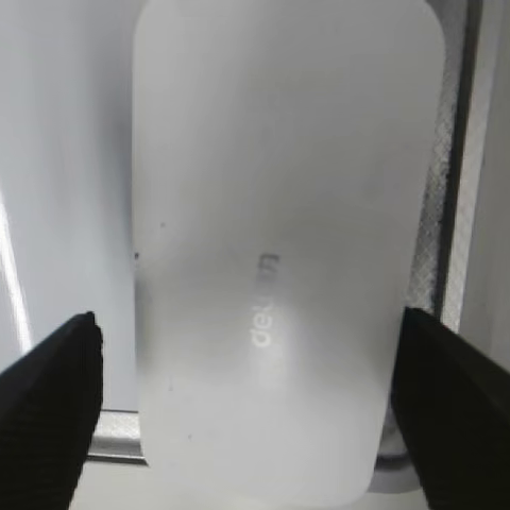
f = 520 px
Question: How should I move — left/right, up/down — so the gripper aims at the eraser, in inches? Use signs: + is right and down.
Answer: (+0.3, -1.1)

